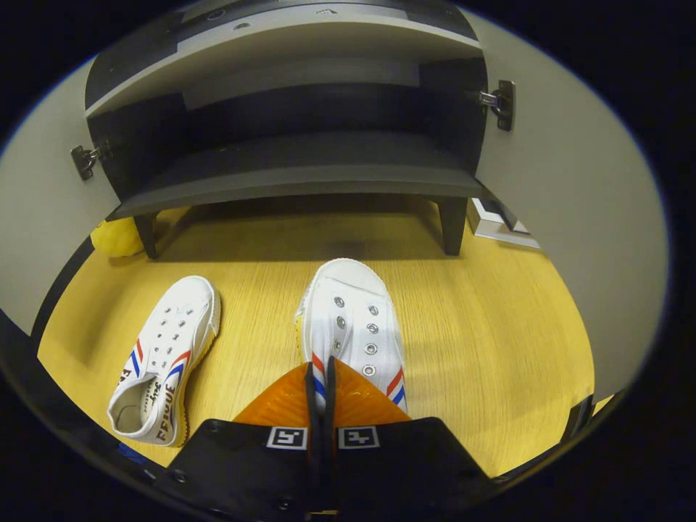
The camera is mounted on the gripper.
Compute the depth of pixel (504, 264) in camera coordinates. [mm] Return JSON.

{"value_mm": 282}

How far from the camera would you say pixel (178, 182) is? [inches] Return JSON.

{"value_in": 8.5}

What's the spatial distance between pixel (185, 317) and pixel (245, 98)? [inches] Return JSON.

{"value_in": 16.7}

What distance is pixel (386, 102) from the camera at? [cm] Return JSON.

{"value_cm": 31.8}

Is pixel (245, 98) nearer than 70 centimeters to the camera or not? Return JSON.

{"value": true}

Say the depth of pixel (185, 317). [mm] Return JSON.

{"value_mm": 175}

